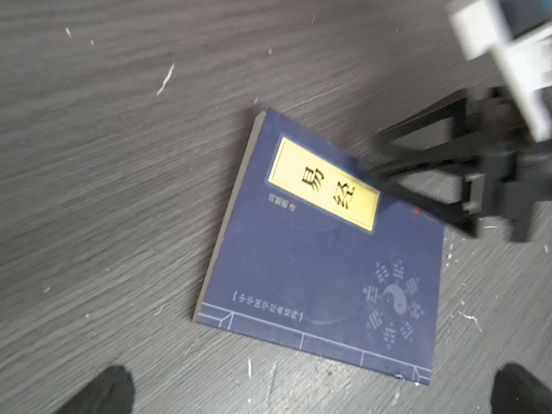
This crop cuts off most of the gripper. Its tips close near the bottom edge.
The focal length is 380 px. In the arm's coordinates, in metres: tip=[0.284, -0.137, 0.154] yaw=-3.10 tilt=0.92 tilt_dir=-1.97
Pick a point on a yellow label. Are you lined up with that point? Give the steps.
Yellow label: at (302, 173)
Where the gripper would land, going straight down: (180, 351)
Error right in the image: about 0.070 m
Error up in the image: about 0.105 m
Image right, in the arm's axes = (cos(yaw), sin(yaw)) = (cos(-3.10), sin(-3.10)) = (-0.999, -0.042)
Image up, in the arm's axes = (-sin(yaw), cos(yaw)) = (0.042, -0.999)
Move = error right * image right + error up * image up = 0.070 * (-0.999, -0.042) + 0.105 * (0.042, -0.999) = (-0.066, -0.108) m
New position = tip + move = (0.284, -0.137) + (-0.066, -0.108) = (0.218, -0.245) m
Distance to move = sqrt((-0.066)^2 + (-0.108)^2) = 0.127 m
Lined up (within 0.02 m)? 0.127 >= 0.02, so no
